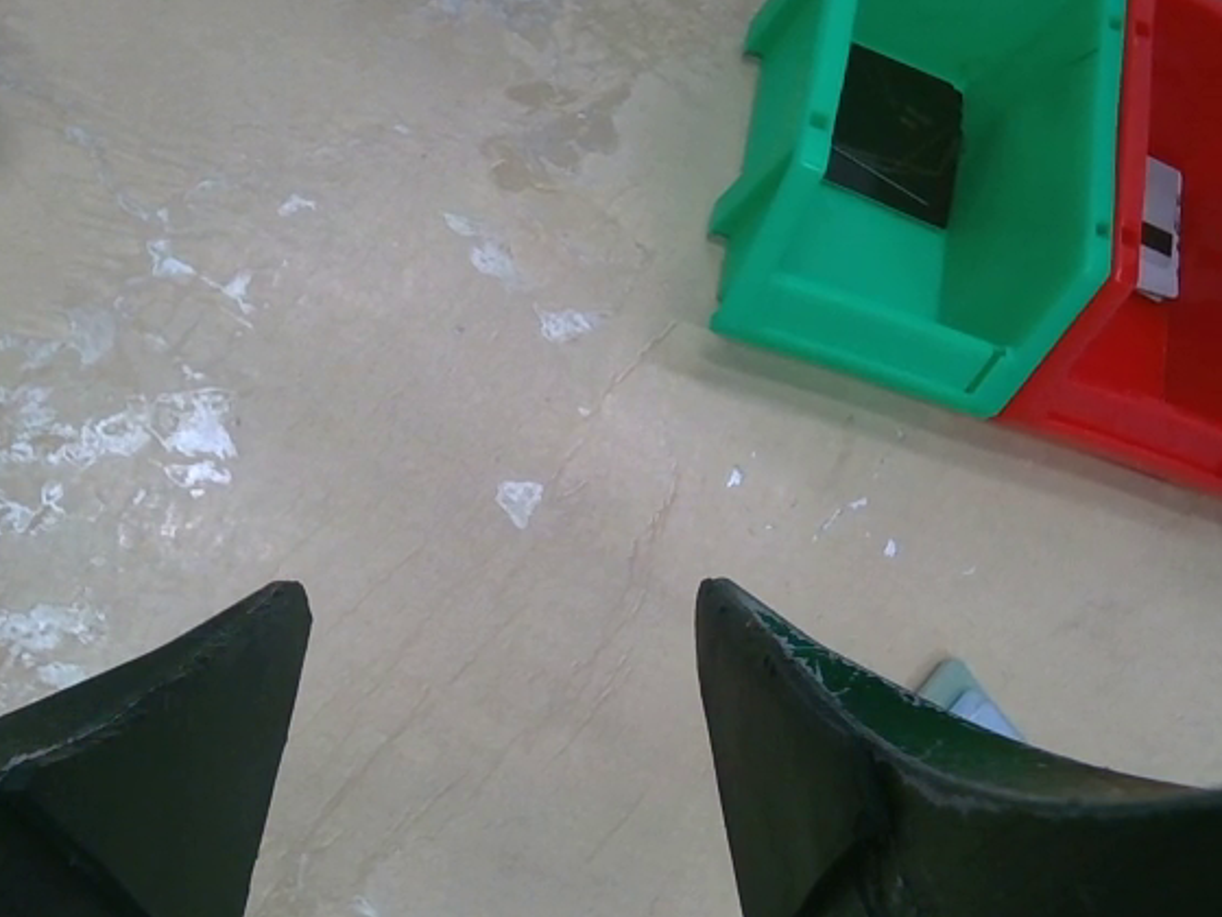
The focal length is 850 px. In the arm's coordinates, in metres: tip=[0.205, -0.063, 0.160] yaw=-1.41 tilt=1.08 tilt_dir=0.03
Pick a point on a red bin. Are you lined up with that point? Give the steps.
Red bin: at (1137, 396)
Where the gripper would land, going straight down: (414, 631)
Error right in the picture ≈ 0.266 m
Error up in the picture ≈ 0.089 m
Picture right, in the arm's axes = (cos(yaw), sin(yaw)) = (cos(-1.41), sin(-1.41)) = (0.160, -0.987)
Picture up, in the arm's axes = (-sin(yaw), cos(yaw)) = (0.987, 0.160)
Move = error right * picture right + error up * picture up = 0.266 * (0.160, -0.987) + 0.089 * (0.987, 0.160) = (0.130, -0.248) m
New position = tip + move = (0.205, -0.063) + (0.130, -0.248) = (0.335, -0.311) m
Length of the move = sqrt(0.130^2 + (-0.248)^2) = 0.280 m
Lined up (within 0.02 m)? 0.280 >= 0.02, so no
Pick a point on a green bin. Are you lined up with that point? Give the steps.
Green bin: at (1007, 243)
Where the gripper would land, going straight down: (414, 631)
Error right in the picture ≈ 0.220 m
Error up in the picture ≈ 0.149 m
Picture right, in the arm's axes = (cos(yaw), sin(yaw)) = (cos(-1.41), sin(-1.41)) = (0.160, -0.987)
Picture up, in the arm's axes = (-sin(yaw), cos(yaw)) = (0.987, 0.160)
Move = error right * picture right + error up * picture up = 0.220 * (0.160, -0.987) + 0.149 * (0.987, 0.160) = (0.182, -0.193) m
New position = tip + move = (0.205, -0.063) + (0.182, -0.193) = (0.387, -0.256) m
Length of the move = sqrt(0.182^2 + (-0.193)^2) = 0.265 m
Lined up (within 0.02 m)? 0.265 >= 0.02, so no
